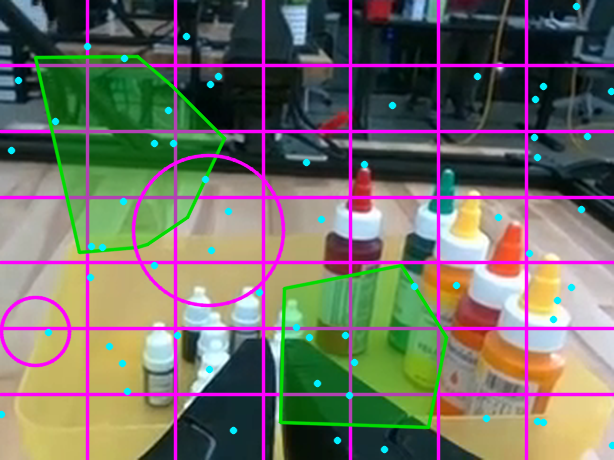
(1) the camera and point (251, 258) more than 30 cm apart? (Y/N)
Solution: Y
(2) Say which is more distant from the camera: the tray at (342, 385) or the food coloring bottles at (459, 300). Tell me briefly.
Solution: The food coloring bottles lies farther out.
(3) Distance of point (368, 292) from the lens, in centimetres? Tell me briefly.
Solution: Roughly 38.7 cm from the viewpoint.
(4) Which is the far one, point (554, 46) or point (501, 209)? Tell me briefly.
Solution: point (554, 46)
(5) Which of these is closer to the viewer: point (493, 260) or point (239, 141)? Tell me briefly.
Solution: Point (493, 260).
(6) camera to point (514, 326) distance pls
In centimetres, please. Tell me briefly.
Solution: It's roughly 27.9 cm from the lens.
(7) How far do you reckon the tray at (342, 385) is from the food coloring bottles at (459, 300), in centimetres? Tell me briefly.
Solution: About 27.3 cm apart.
